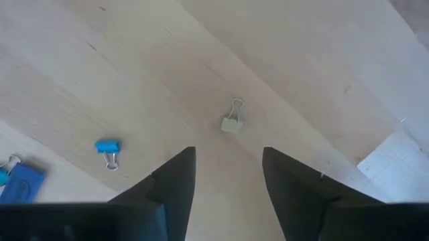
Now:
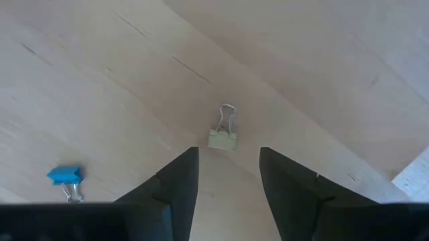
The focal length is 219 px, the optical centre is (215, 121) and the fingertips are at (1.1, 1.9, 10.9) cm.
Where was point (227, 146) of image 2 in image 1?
[235, 131]
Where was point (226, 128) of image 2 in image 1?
[235, 116]
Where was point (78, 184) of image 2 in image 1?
[116, 154]
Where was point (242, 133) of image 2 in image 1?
[247, 121]
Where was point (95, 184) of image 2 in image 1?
[129, 155]
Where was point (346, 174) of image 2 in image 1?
[323, 159]
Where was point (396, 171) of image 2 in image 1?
[360, 158]
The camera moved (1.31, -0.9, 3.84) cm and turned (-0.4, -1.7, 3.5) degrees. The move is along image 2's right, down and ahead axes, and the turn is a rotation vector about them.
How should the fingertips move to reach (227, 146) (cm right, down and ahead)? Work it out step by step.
Match in image 1: (235, 131)
Lens distortion: small
Without the rotation = (235, 131) rotated by (0.4, 1.7, -3.5) degrees = (242, 128)
Disparity in y = 128 - 146 = -18 px
Pixels from centre = 128 - 121 = 7 px
Depth = (focal length × move down - pixels from centre × move ahead) / disparity = (219 × (-0.9) - 7 × 3.84) / (-18) = (-197.1 - 26.88) / (-18) = -223.98 / (-18) = 12.4 cm
Right of the camera = (x - centre x) × depth / focal length = (227 - 215) × 12.4 / 219 = 0.7 cm
Down from the camera = (y - centre y) × depth / focal length = (146 - 121) × 12.4 / 219 = 1.4 cm
Offset = (right, down, depth) - fingertips = (0.7, 1.4, 12.4) - (1.1, 1.9, 10.9) = (-0.4, -0.5, 1.5) cm
Would closing now pinch that exact spot? no
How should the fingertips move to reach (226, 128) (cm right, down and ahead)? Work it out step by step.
Match in image 1: (235, 116)
Lens distortion: small
Without the rotation = (235, 116) rotated by (0.4, 1.7, -3.5) degrees = (241, 113)
Disparity in x = 241 - 226 = 15 px
Pixels from centre = 241 - 215 = 26 px
Depth = (focal length × move right - pixels from centre × move ahead) / disparity = (219 × 1.31 - 26 × 3.84) / 15 = (286.89 - 99.84) / 15 = 187.05 / 15 = 12.5 cm
Right of the camera = (x - centre x) × depth / focal length = (226 - 215) × 12.5 / 219 = 0.6 cm
Down from the camera = (y - centre y) × depth / focal length = (128 - 121) × 12.5 / 219 = 0.4 cm
Offset = (right, down, depth) - fingertips = (0.6, 0.4, 12.5) - (1.1, 1.9, 10.9) = (-0.5, -1.5, 1.6) cm
Would closing now pinch that exact spot? no
